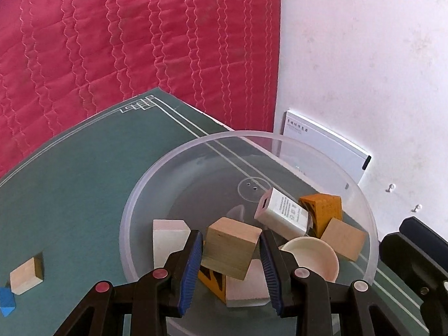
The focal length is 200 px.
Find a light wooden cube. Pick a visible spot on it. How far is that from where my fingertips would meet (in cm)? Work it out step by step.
Where the fingertips would meet: at (232, 234), depth: about 13.1 cm
Light wooden cube: at (232, 252), depth: about 11.6 cm
Forward = object depth - fingertip depth = 11.6 - 13.1 = -1.5 cm
Right of the fingertips: about 0.0 cm
Down from the fingertips: about 0.7 cm
Total distance = sqrt(forward^2 + right^2 + down^2) = sqrt((-1.5)^2 + 0.0^2 + 0.7^2) = 1.7 cm
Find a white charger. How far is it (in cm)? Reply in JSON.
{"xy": [282, 214], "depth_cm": 15.6}
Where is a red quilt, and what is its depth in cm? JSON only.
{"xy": [118, 35], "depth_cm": 30.1}
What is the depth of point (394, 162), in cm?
53.5
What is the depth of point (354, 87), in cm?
53.6
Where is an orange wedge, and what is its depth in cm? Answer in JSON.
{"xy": [324, 210], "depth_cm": 16.9}
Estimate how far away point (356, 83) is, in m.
0.521
